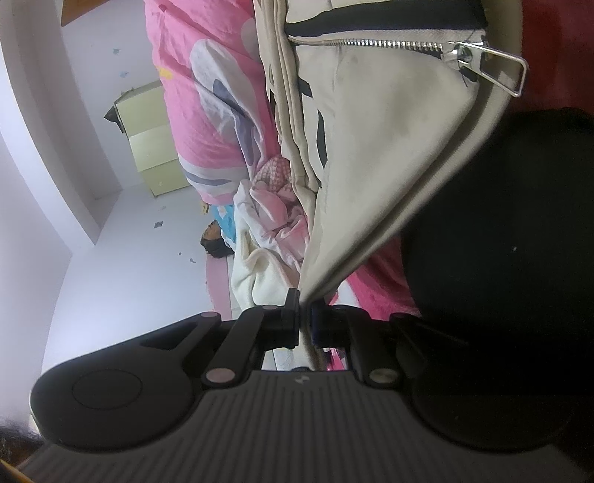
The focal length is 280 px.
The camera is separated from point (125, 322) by 1603 mm.
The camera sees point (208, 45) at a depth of 443 mm.
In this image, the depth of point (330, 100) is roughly 167 mm.
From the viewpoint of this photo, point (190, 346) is 64 mm away.
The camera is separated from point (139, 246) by 2122 mm.
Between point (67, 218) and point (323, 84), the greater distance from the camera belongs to point (67, 218).
